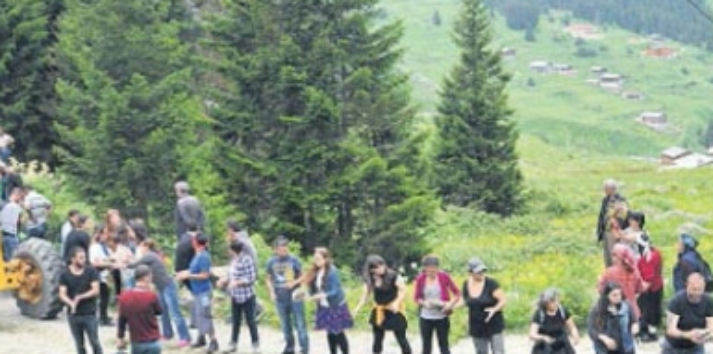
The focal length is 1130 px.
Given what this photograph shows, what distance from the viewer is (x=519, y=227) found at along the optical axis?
113 feet

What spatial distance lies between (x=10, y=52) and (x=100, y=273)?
21.6m

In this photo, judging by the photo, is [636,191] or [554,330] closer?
[554,330]

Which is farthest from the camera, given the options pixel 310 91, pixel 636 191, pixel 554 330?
pixel 636 191

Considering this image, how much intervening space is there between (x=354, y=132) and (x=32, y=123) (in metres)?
16.8

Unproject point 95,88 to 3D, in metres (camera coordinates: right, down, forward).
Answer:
(-5.85, -1.99, 25.62)

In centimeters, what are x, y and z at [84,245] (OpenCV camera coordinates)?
(-418, 106, 1748)

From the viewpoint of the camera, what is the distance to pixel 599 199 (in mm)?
49791

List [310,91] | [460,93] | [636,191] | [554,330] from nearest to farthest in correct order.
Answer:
[554,330]
[310,91]
[460,93]
[636,191]

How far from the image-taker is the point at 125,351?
52.9 feet

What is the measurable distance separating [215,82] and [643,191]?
2745 centimetres

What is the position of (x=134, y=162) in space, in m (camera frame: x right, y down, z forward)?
(-4.84, -0.32, 24.83)

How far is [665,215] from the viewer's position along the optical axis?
35025mm

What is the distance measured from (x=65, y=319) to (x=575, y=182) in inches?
2283

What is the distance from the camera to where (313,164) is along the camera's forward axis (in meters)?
23.6

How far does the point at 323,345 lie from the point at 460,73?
83.7 feet

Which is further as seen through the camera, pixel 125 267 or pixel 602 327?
pixel 125 267

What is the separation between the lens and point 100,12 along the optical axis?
2633 centimetres

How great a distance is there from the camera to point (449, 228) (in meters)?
33.1

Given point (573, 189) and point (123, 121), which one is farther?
point (573, 189)

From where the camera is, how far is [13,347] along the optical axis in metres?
17.2

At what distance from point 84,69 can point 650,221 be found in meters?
16.7

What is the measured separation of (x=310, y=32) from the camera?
2430cm
